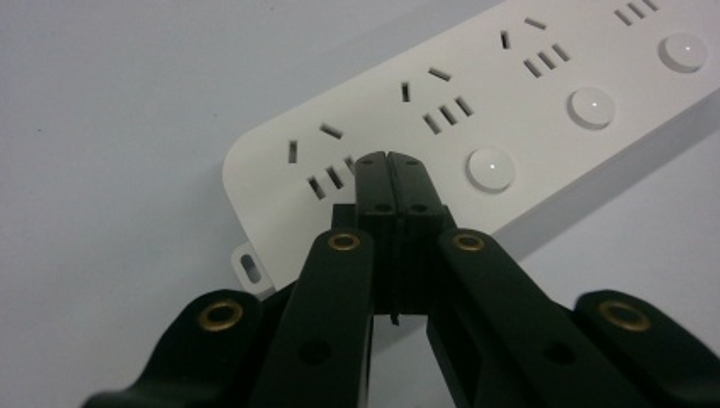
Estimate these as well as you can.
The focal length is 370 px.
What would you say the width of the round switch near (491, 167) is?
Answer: 0.014 metres
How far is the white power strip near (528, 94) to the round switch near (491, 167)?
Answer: 0.032 metres
